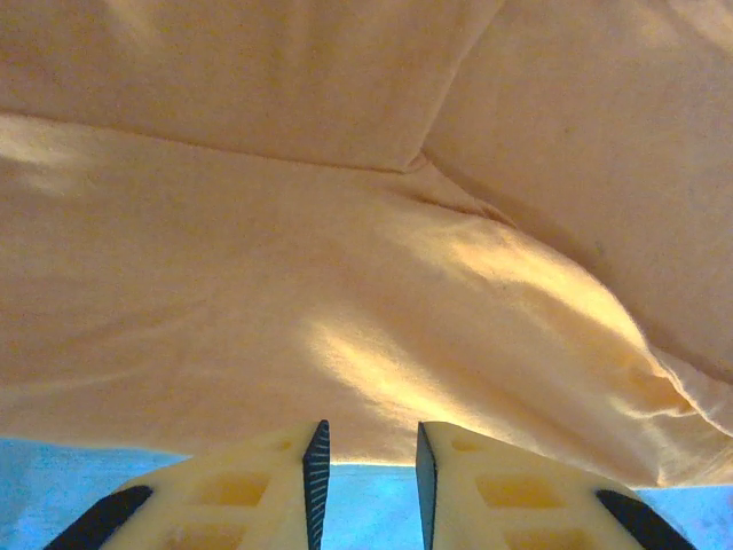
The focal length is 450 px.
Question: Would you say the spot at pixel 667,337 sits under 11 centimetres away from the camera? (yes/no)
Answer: no

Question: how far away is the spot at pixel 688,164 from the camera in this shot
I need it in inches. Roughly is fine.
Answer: about 7 inches

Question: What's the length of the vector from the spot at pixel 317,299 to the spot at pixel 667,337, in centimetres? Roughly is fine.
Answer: about 19 centimetres

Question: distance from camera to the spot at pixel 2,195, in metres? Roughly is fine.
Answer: about 0.11 metres

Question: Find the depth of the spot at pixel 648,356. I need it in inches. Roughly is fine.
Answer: about 9 inches

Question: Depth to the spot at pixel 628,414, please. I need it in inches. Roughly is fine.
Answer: about 10 inches

